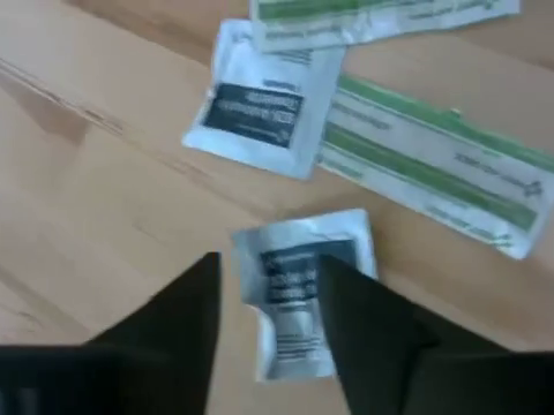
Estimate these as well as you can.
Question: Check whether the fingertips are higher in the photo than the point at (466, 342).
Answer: Yes.

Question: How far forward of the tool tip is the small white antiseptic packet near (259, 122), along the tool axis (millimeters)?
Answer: It's 49 millimeters.

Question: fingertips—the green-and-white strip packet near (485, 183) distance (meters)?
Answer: Close to 0.075 meters.

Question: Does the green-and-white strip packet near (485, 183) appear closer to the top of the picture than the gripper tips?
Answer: Yes.

